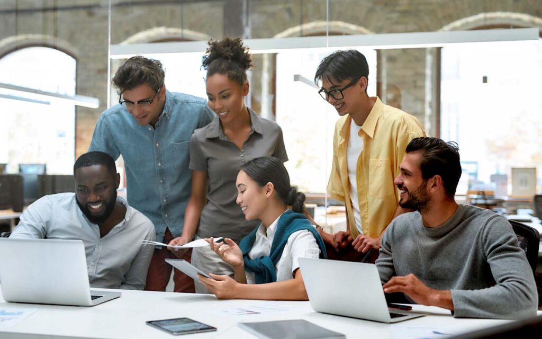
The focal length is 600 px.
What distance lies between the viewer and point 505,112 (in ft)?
19.9

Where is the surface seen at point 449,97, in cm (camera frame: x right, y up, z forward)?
(179, 72, 600)

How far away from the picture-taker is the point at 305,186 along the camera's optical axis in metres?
5.86

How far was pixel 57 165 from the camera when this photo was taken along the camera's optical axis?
657cm

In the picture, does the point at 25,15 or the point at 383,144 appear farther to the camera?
the point at 25,15

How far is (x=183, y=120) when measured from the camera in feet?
10.5

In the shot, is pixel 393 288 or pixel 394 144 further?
pixel 394 144

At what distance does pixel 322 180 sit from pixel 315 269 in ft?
12.9

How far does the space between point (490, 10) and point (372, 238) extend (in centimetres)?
429

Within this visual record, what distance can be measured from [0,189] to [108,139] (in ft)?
13.5

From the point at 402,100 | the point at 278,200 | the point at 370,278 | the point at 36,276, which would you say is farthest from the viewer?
the point at 402,100

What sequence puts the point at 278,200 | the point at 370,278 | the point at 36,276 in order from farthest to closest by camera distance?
1. the point at 278,200
2. the point at 36,276
3. the point at 370,278

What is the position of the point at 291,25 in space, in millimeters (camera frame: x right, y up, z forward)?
(216, 1490, 6199)

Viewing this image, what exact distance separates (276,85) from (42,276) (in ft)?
13.6

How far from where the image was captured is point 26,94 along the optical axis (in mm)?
6355

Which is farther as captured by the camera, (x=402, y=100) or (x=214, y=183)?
(x=402, y=100)

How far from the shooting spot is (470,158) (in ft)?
20.0

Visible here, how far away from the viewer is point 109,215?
117 inches

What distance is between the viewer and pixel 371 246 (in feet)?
7.95

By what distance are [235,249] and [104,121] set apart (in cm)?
135

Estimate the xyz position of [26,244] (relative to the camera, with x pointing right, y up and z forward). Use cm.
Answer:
(-83, -26, 204)

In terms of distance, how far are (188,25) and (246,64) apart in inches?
147

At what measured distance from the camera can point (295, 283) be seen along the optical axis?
218cm
